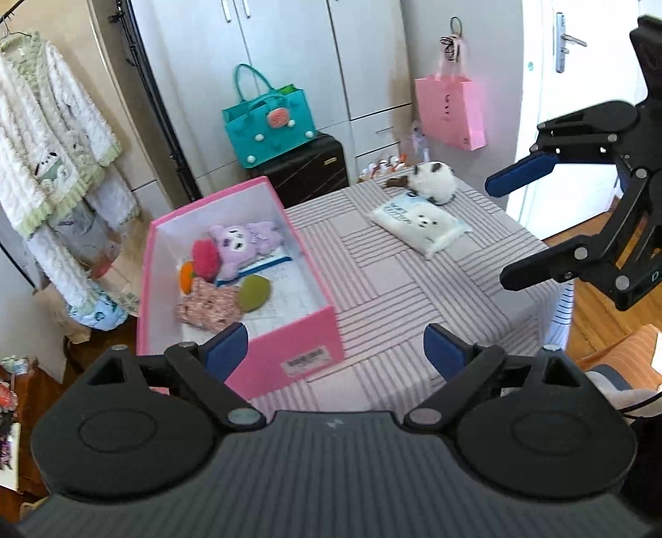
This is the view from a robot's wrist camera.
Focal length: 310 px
**Question:** Please tell me the depth of the white flat plush pouch near (420, 224) as seen from the camera. I need it in m. Format: JSON
**Answer:** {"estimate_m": 0.465}

**Question:** Which is farther away in this picture, the purple plush near (244, 244) or the floral cloth near (209, 306)? Format: JSON
**Answer:** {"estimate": "purple plush"}

**Question:** Can you estimate how far the purple plush near (244, 244) is from the pink bag near (451, 112) in m? Format: JSON
**Answer:** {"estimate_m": 0.956}

**Question:** Compare the depth of the pink bag near (451, 112) and the pink box near (298, 339). Which is farther? Format: JSON
**Answer:** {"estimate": "pink bag"}

**Question:** At what distance from the camera does the black suitcase near (306, 170) appear in m? Format: JSON
**Answer:** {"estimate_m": 1.073}

